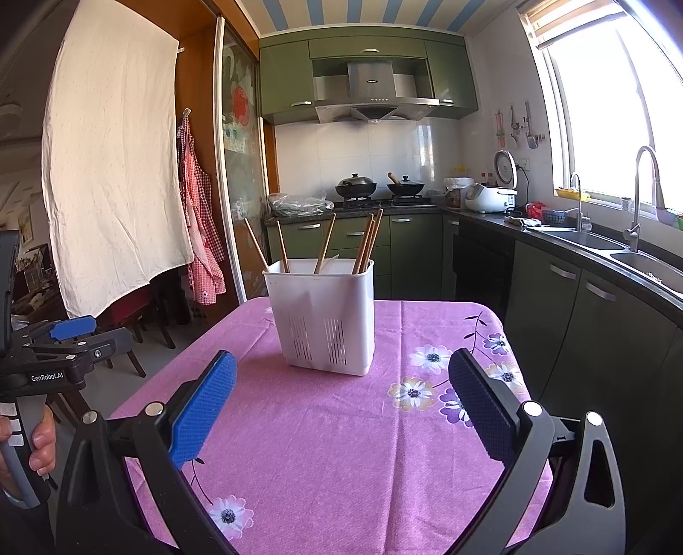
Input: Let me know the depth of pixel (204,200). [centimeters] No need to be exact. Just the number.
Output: 120
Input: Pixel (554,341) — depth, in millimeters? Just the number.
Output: 680
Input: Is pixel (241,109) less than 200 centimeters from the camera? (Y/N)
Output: Y
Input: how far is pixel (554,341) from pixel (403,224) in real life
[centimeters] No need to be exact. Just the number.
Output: 131
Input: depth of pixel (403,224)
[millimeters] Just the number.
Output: 1793
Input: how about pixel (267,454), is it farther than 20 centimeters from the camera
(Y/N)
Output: Y
